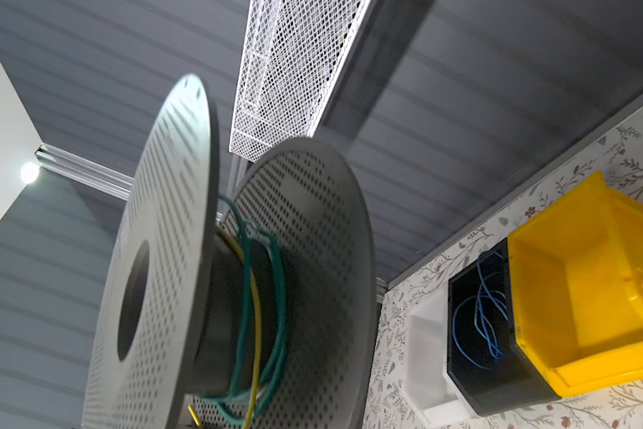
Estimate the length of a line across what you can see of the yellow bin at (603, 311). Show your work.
Physical span ≈ 18.5 cm
Opposite edges: (575, 187), (618, 383)
Apparent span = √((618 − 575)² + (383 − 187)²) = 201 px
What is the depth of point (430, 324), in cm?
65.0
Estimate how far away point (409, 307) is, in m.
0.838
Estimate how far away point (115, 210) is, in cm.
91.7
